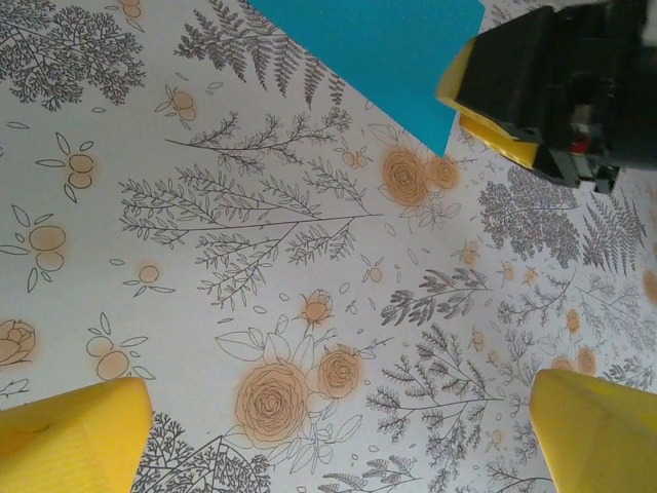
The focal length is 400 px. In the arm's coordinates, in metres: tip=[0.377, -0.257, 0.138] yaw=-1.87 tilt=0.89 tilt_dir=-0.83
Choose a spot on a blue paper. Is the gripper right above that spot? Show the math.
Blue paper: pixel (391, 48)
Going straight down, the gripper lands at: (207, 379)
Error right in the picture: about 0.118 m
Error up in the picture: about 0.238 m
Picture right, in the arm's axes = (cos(yaw), sin(yaw)) = (cos(-1.87), sin(-1.87)) = (-0.295, -0.956)
Picture up, in the arm's axes = (-sin(yaw), cos(yaw)) = (0.956, -0.295)
Move = error right * picture right + error up * picture up = 0.118 * (-0.295, -0.956) + 0.238 * (0.956, -0.295) = (0.193, -0.183) m
Goal = tip + move = (0.377, -0.257) + (0.193, -0.183) = (0.570, -0.440) m
Length of the move = sqrt(0.193^2 + (-0.183)^2) = 0.266 m
Lined up (within 0.02 m)? 0.266 >= 0.02, so no
